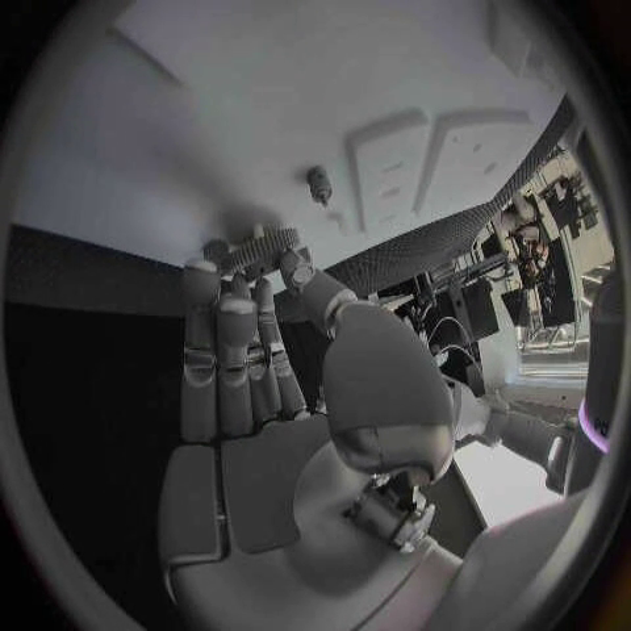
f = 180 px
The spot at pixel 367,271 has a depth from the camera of 14in.
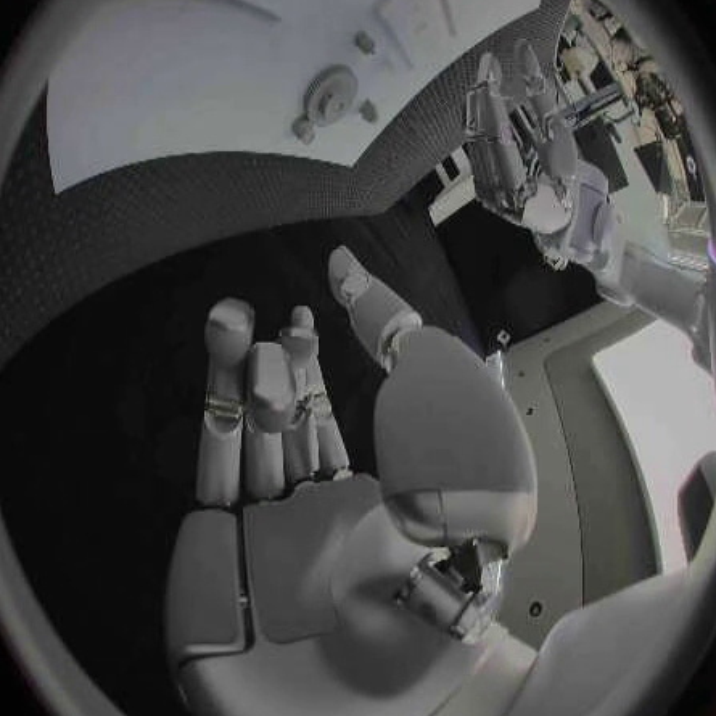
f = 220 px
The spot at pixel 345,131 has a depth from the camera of 9in.
